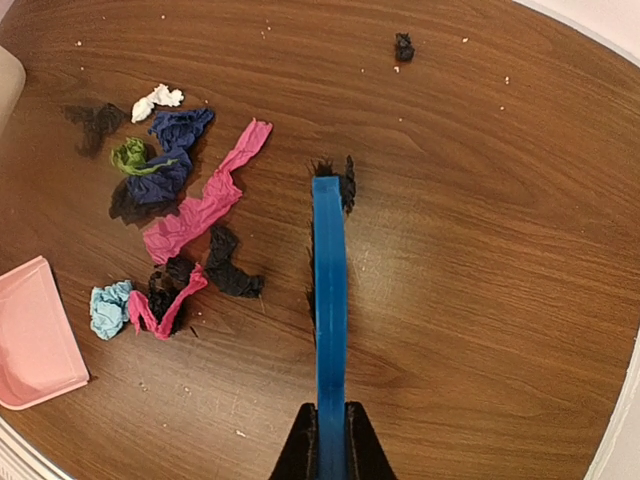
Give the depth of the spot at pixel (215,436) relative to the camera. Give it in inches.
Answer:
10.2 inches.
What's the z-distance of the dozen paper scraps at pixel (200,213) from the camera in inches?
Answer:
10.8 inches.
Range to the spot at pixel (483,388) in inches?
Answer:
9.9 inches.
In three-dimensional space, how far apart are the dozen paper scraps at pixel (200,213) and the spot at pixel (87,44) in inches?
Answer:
12.4 inches.
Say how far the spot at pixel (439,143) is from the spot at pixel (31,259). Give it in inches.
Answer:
17.8 inches.
